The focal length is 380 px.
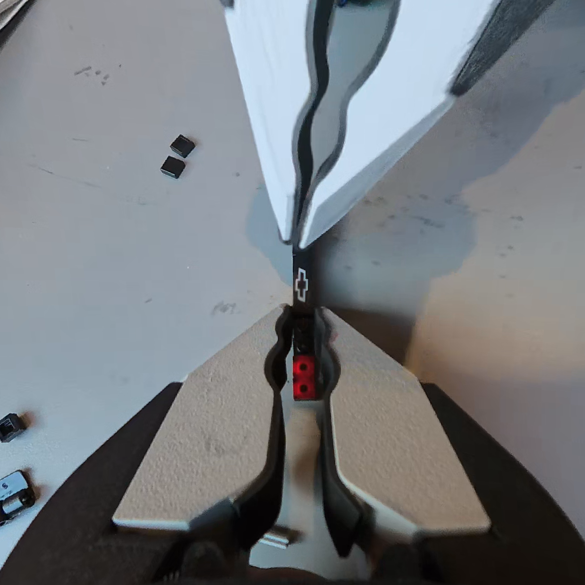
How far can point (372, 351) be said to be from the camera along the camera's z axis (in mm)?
105

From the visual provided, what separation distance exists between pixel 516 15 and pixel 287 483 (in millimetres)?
144

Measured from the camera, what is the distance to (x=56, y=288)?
6.62 inches

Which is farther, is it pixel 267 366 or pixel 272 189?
pixel 272 189

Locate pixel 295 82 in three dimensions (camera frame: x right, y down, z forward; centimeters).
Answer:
(0.1, -5.2, 10.7)

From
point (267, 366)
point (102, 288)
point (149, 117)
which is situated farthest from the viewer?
point (149, 117)

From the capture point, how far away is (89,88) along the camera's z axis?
205 mm

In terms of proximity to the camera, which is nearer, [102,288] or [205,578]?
[205,578]

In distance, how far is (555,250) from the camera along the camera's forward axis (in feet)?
0.516

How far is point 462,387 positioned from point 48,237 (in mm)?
186

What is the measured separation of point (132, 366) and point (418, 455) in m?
0.121

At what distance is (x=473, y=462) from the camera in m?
0.069

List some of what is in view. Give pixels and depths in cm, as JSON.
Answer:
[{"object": "small outlined bowtie emblem", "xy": [301, 284], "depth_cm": 14.9}, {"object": "grey table", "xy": [97, 276], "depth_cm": 16.9}]

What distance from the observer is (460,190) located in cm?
17.1

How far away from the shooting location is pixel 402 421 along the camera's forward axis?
80 mm

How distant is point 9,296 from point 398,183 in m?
0.175

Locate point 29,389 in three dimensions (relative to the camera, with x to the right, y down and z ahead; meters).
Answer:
(-0.106, 0.040, 0.153)

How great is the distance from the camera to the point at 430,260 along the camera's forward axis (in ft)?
0.525
